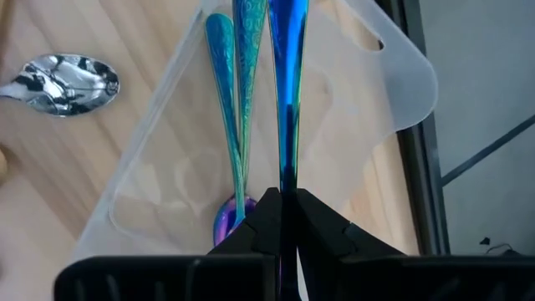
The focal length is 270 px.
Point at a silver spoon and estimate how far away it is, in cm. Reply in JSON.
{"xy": [65, 84], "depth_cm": 14.5}
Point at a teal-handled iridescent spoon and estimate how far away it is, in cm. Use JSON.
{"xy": [220, 28], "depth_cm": 17.3}
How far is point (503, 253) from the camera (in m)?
2.224
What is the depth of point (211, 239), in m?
0.217
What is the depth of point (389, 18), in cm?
22.2
